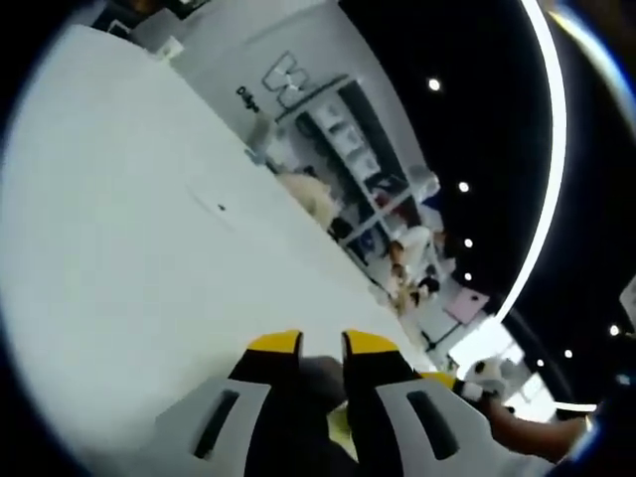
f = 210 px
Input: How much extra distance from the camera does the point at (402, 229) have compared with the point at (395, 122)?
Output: The gap is 44cm.
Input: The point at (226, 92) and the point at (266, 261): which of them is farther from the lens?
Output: The point at (226, 92) sits farther back.
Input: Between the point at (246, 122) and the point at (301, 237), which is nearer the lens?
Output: The point at (301, 237), I think.
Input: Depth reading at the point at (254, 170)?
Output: Roughly 54cm from the viewpoint.
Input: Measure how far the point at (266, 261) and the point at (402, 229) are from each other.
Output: Roughly 307cm in a straight line.
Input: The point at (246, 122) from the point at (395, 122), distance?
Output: It's about 202cm.
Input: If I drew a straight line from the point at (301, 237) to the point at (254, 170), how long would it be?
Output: I get 23cm.
